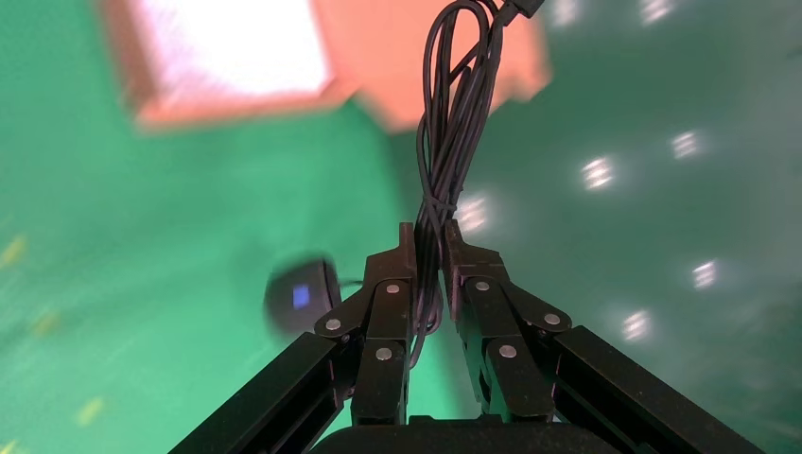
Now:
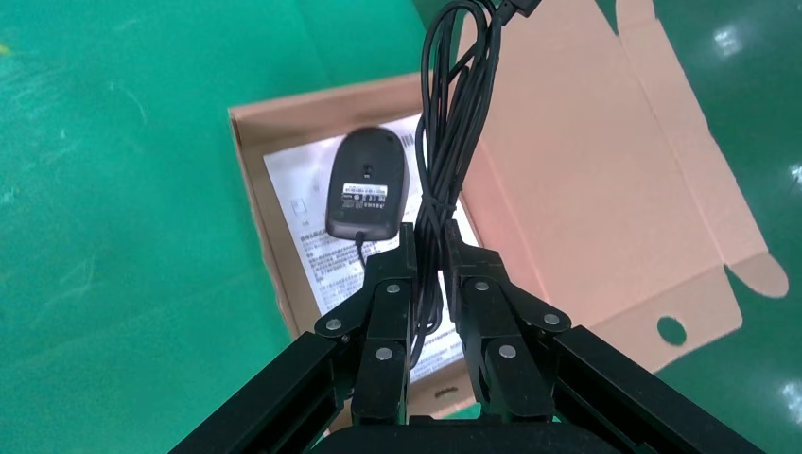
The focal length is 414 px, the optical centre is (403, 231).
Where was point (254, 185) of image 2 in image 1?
out of view
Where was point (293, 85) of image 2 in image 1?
out of view
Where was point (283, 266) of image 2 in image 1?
out of view
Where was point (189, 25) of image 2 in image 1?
out of view
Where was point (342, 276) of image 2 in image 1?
out of view
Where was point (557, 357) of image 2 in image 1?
on the gripper
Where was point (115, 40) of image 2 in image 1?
out of view
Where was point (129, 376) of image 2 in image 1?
out of view
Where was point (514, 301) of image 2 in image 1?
on the gripper
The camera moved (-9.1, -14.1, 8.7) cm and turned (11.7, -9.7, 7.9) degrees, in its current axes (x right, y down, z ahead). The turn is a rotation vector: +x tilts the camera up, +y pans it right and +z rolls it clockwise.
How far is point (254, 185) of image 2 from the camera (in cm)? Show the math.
In image 1: out of view, so can't triangulate
Depth ≈ 31.7 cm
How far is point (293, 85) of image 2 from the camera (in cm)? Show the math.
In image 1: out of view, so can't triangulate
Depth ≈ 34.8 cm
